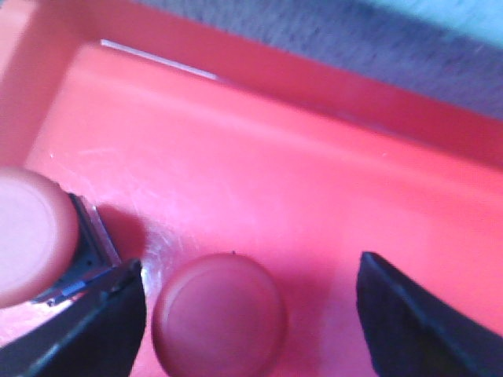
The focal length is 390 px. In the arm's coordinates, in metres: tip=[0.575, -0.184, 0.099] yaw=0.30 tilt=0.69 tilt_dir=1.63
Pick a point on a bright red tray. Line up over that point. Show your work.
Bright red tray: pixel (244, 160)
Spot straight below the gripper: (258, 285)
Offset right in the image ~ 0.006 m (measured parallel to the ground, though from here the point appears left of the landing spot)
Offset up in the image ~ 0.065 m
Image right, in the arm's axes = (cos(yaw), sin(yaw)) = (cos(0.30), sin(0.30)) = (0.955, 0.296)
Image up, in the arm's axes = (-sin(yaw), cos(yaw)) = (-0.296, 0.955)
Move = offset right * image right + offset up * image up = 0.006 * (0.955, 0.296) + 0.065 * (-0.296, 0.955) = (-0.014, 0.064) m
New position = tip + move = (0.575, -0.184) + (-0.014, 0.064) = (0.561, -0.120) m
Length of the move = sqrt((-0.014)**2 + 0.064**2) = 0.066 m
Lined up to begin with (within 0.02 m)? 0.066 >= 0.02, so no
